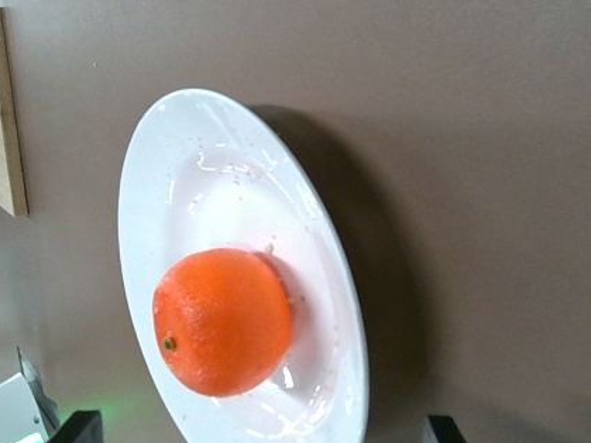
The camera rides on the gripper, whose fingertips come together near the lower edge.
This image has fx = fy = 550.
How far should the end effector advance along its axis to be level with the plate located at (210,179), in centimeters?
15 cm
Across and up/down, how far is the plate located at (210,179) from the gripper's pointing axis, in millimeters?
left by 40 mm, then up by 70 mm
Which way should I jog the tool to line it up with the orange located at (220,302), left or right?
left
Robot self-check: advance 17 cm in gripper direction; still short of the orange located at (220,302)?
no
